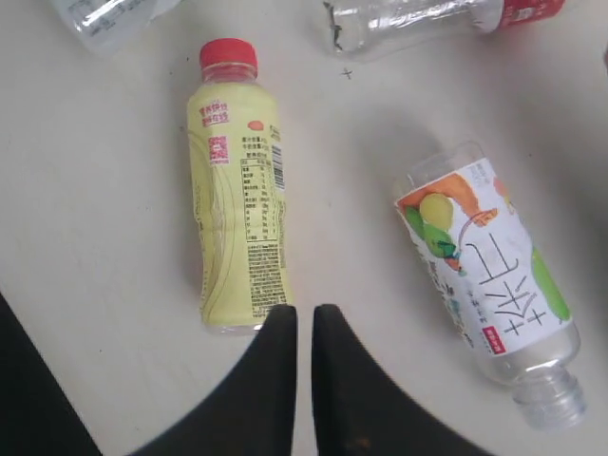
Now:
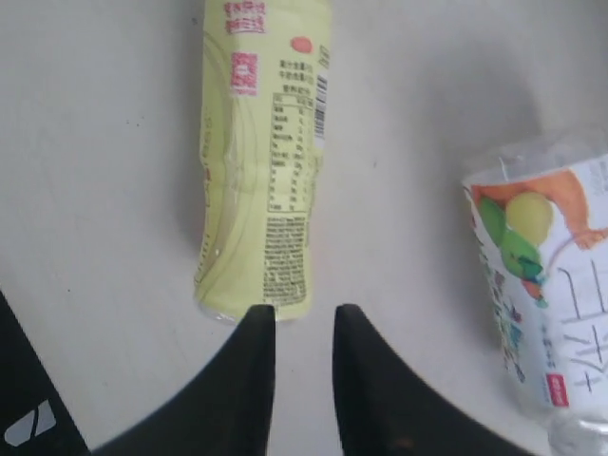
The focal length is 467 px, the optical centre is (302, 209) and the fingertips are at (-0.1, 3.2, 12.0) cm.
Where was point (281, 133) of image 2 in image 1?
[249, 184]
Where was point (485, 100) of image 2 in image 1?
[399, 144]
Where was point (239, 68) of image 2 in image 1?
[215, 147]
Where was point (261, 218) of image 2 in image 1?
[243, 247]
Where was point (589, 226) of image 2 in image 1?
[480, 209]
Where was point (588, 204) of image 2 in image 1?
[475, 194]
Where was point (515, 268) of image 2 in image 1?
[438, 251]
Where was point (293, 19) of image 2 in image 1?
[248, 110]
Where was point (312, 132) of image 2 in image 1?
[273, 183]
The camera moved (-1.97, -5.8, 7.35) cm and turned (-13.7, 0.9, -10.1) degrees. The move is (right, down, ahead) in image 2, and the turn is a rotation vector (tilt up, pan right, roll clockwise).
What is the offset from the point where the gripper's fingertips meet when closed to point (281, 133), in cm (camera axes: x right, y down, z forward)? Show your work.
In image 1: (249, 184)
Lens distortion: small
Without the rotation = (249, 184) rotated by (13.7, -0.9, 10.1) degrees = (255, 59)
Parallax in y = 59 - 133 = -74 px
Pixels from centre = 59 - 209 = -150 px
Depth = (focal length × move down - pixels from centre × move ahead) / parallax = (467 × (-5.8) - (-150) × 7.35) / (-74) = (-2708.6 - (-1102.5)) / (-74) = -1606.1 / (-74) = 21.7 cm
Right of the camera = (x - centre x) × depth / focal length = (281 - 302) × 21.7 / 467 = -1.0 cm
Down from the camera = (y - centre y) × depth / focal length = (133 - 209) × 21.7 / 467 = -3.5 cm
From the fingertips = (right, down, depth) - fingertips = (-1.0, -3.5, 21.7) - (-0.1, 3.2, 12.0) = (-0.9, -6.7, 9.7) cm
Would closing now pinch that exact spot? no
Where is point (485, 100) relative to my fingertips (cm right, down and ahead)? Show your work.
In image 1: (399, 144)
Lens distortion: small
Without the rotation = (399, 144) rotated by (13.7, -0.9, 10.1) degrees = (418, 44)
Parallax in x = 418 - 485 = -67 px
Pixels from centre = 418 - 302 = 116 px
Depth = (focal length × move right - pixels from centre × move ahead) / parallax = (467 × (-1.97) - 116 × 7.35) / (-67) = (-919.99 - 852.6) / (-67) = -1772.59 / (-67) = 26.5 cm
Right of the camera = (x - centre x) × depth / focal length = (485 - 302) × 26.5 / 467 = 10.4 cm
Down from the camera = (y - centre y) × depth / focal length = (100 - 209) × 26.5 / 467 = -6.2 cm
From the fingertips = (right, down, depth) - fingertips = (10.4, -6.2, 26.5) - (-0.1, 3.2, 12.0) = (10.5, -9.4, 14.5) cm
Would closing now pinch that exact spot? no
